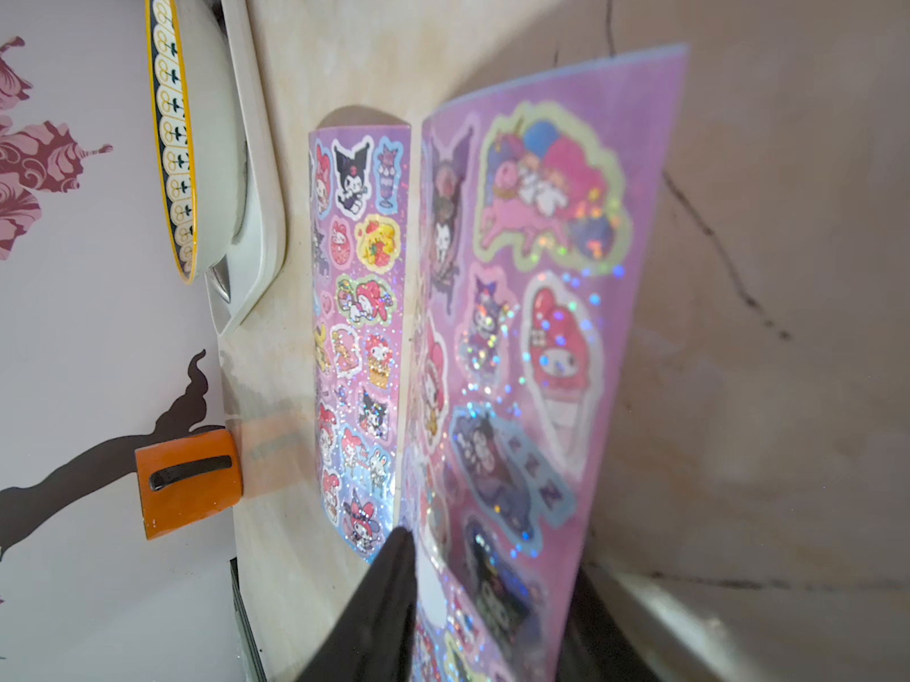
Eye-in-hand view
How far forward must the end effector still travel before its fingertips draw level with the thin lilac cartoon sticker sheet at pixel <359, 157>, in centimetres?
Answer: Roughly 7.8 cm.
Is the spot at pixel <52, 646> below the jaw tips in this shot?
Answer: Yes.
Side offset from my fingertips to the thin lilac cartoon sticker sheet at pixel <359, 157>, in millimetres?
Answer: 40 mm to the left, approximately.
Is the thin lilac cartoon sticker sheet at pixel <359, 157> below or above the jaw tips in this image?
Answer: In the image, the thin lilac cartoon sticker sheet at pixel <359, 157> is above the jaw tips.
